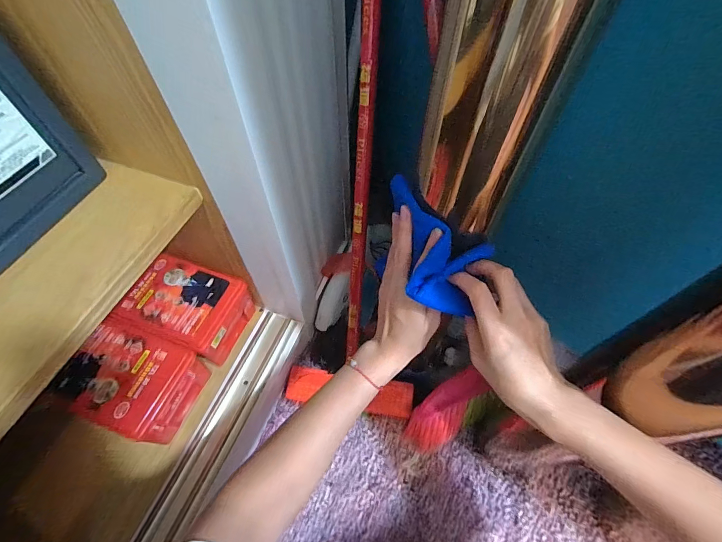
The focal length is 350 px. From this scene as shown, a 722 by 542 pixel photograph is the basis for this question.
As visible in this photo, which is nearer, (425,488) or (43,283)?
(43,283)

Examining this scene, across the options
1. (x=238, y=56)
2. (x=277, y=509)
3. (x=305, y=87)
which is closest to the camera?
(x=238, y=56)

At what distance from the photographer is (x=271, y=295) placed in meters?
0.628

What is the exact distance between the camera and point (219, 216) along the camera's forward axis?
463 mm

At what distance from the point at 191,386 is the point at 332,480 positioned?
0.294m

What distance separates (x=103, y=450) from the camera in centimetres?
51.7

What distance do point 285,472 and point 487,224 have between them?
0.321 metres

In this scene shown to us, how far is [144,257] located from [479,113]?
0.360m

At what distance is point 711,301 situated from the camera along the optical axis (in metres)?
0.242

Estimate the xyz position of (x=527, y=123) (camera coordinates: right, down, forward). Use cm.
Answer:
(12.2, -10.9, 25.8)

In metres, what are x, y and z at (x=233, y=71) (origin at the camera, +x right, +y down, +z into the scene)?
(-0.102, -0.161, 0.281)

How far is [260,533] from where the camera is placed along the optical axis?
32.5 centimetres

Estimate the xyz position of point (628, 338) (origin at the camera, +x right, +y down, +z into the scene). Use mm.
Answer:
(238, 60, 311)

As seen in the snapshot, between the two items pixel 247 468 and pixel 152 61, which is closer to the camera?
pixel 152 61

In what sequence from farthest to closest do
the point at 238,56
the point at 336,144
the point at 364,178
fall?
the point at 336,144, the point at 364,178, the point at 238,56

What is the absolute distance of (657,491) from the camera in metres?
0.261

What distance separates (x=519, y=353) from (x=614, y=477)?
0.113m

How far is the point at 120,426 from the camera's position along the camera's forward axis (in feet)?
1.558

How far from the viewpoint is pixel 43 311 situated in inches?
13.18

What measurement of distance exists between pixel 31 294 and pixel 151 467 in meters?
0.342

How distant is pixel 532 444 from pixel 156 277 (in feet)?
2.279

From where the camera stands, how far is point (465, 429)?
0.653 meters
